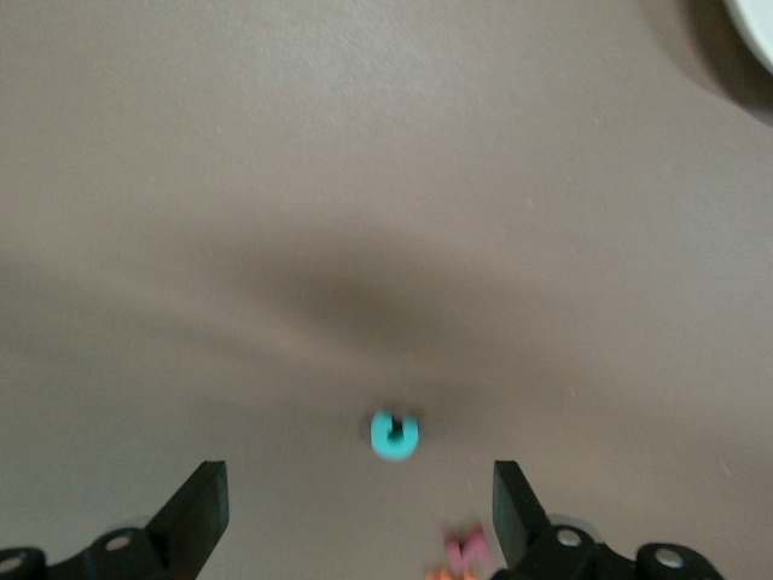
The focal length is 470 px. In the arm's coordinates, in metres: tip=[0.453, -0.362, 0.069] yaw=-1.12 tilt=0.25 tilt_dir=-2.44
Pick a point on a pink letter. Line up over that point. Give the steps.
Pink letter: at (465, 550)
Spot straight below the gripper: (359, 368)
Offset right in the image ~ 0.058 m
Offset up in the image ~ -0.121 m
Image right, in the arm's axes = (cos(yaw), sin(yaw)) = (cos(-1.12), sin(-1.12)) = (0.436, -0.900)
Image up, in the arm's axes = (-sin(yaw), cos(yaw)) = (0.900, 0.436)
Move = offset right * image right + offset up * image up = 0.058 * (0.436, -0.900) + (-0.121) * (0.900, 0.436) = (-0.084, -0.105) m
New position = tip + move = (0.453, -0.362) + (-0.084, -0.105) = (0.369, -0.467) m
Distance to move = sqrt((-0.084)**2 + (-0.105)**2) = 0.134 m
Already lined up (within 0.02 m)? 0.134 >= 0.02, so no
